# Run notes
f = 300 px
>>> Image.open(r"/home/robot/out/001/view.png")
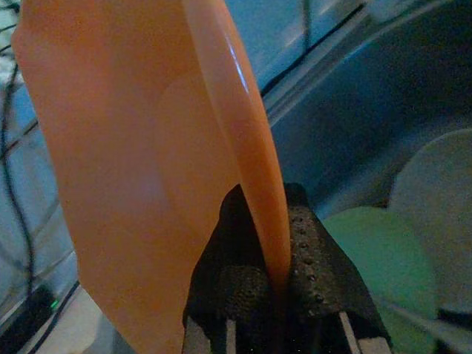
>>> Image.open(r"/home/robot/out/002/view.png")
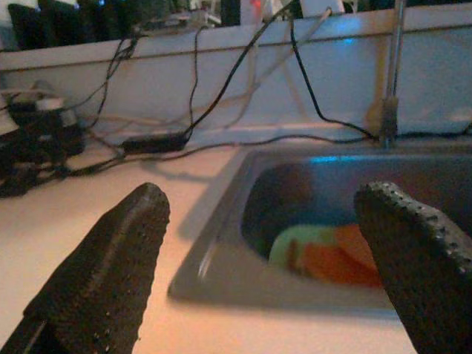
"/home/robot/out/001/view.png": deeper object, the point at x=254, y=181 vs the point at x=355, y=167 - the point at x=355, y=167
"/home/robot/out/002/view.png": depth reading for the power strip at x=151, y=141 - 0.635 m
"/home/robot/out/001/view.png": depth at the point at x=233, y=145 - 0.061 m
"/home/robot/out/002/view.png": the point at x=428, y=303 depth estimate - 0.066 m
